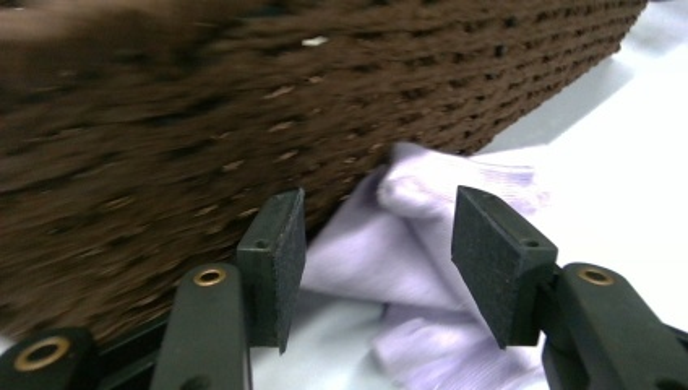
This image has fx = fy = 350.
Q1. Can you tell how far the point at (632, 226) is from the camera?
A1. 0.191 m

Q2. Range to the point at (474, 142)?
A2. 0.203 m

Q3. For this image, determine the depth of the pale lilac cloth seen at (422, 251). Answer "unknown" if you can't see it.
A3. 0.140 m

